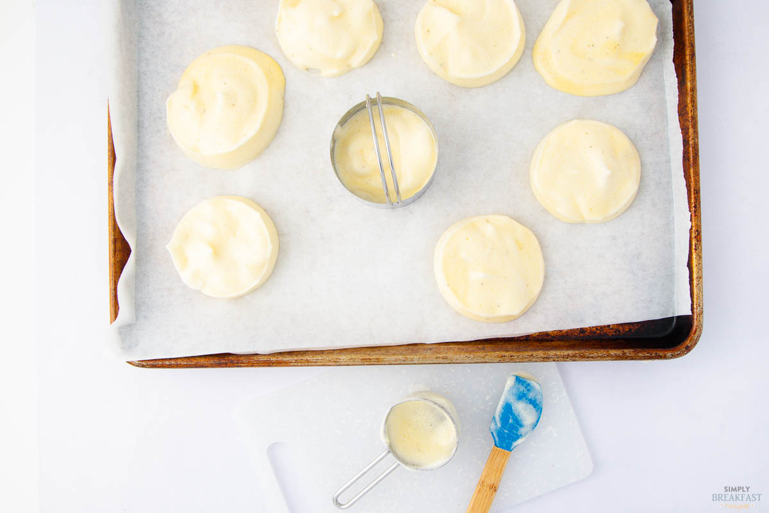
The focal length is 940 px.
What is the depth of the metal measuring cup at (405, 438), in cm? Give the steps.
Opposite edges: (331, 499), (458, 442)
True size ≈ 11.4 cm
Size in the image = √((458 − 331)² + (499 − 442)²) = 139 px
Distance from the camera = focal length × true size / size in the image = 940 × 11.4 / 139 = 77.1 cm
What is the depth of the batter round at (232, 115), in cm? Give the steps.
Opposite edges: (226, 45), (226, 169)
True size ≈ 10.0 cm
Size in the image = 169 − 45 = 124 px
Distance from the camera = focal length × true size / size in the image = 940 × 10.0 / 124 = 75.8 cm
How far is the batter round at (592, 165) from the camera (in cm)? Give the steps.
Opposite edges: (529, 173), (641, 173)
True size ≈ 8.9 cm
Size in the image = 641 − 529 = 112 px
Distance from the camera = focal length × true size / size in the image = 940 × 8.9 / 112 = 74.7 cm
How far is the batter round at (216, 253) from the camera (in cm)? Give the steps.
Opposite edges: (167, 247), (279, 247)
True size ≈ 9.0 cm
Size in the image = 279 − 167 = 112 px
Distance from the camera = focal length × true size / size in the image = 940 × 9.0 / 112 = 75.5 cm
